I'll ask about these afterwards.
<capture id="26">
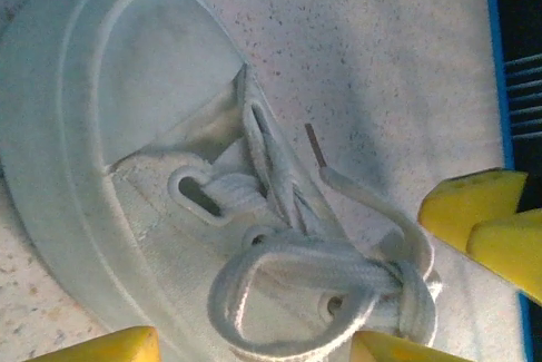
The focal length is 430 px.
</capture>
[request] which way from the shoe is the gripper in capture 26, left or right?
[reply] right
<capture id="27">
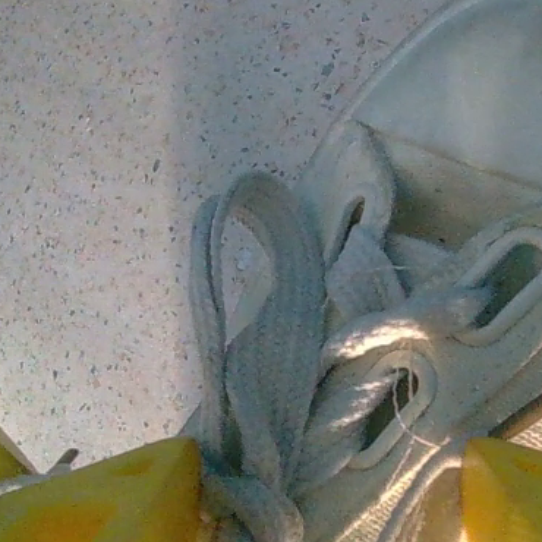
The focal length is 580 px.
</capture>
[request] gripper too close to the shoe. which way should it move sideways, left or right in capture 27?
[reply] left
